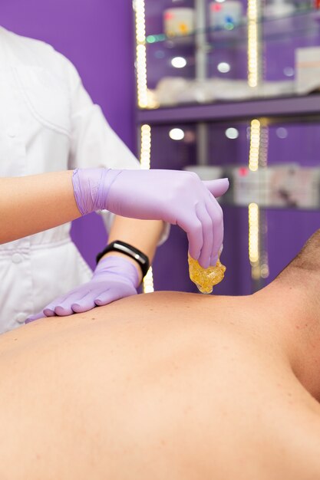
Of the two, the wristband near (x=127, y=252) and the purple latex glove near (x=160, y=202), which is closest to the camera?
It's the purple latex glove.
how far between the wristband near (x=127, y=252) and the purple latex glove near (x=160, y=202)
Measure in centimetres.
The distance is about 22.6 cm.
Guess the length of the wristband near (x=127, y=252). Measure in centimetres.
I'd guess 6.5 cm.
